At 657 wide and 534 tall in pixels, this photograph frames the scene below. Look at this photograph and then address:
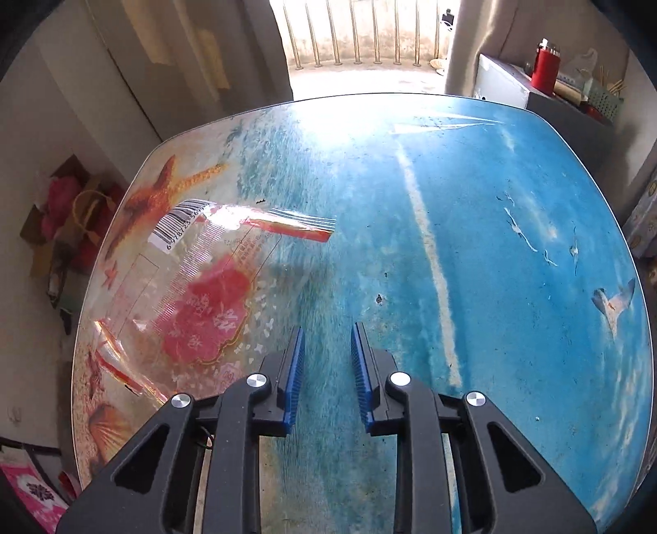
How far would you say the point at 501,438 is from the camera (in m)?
0.049

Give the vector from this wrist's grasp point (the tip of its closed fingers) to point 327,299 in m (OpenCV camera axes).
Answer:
(-0.001, -0.021, 0.014)

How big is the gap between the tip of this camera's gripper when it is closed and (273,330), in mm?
33

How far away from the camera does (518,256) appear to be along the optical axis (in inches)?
5.33

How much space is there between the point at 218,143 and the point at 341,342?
9.67 inches

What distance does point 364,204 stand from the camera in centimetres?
16.9

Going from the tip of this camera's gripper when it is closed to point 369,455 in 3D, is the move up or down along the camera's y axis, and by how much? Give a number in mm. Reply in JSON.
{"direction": "down", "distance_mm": 57}

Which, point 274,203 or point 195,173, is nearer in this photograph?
point 274,203

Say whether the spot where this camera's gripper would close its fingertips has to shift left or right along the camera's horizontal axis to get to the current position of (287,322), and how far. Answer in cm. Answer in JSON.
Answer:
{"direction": "left", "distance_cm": 2.3}

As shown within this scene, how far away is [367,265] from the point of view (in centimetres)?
14.9

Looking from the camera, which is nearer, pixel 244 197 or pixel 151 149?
pixel 244 197

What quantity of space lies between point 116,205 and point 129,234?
2.726 feet

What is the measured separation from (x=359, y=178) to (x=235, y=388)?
0.532ft

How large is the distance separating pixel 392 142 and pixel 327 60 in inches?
74.53

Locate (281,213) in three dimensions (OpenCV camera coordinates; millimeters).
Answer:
(-32, -41, 175)

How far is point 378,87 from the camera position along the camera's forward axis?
45.72 inches

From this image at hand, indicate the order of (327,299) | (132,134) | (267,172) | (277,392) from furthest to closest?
(132,134)
(267,172)
(327,299)
(277,392)

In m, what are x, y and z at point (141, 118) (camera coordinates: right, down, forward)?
(-0.774, -0.639, 0.693)

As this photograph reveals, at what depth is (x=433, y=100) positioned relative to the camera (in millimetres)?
226

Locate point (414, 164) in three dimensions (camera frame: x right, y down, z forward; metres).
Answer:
(0.070, -0.085, 0.181)

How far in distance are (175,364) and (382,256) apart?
15.0 centimetres

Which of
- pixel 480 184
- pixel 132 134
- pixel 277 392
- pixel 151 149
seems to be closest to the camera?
pixel 277 392

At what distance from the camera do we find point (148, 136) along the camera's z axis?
76.7 cm

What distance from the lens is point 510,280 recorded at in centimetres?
13.0

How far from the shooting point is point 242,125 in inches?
9.72

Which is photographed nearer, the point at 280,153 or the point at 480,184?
the point at 480,184
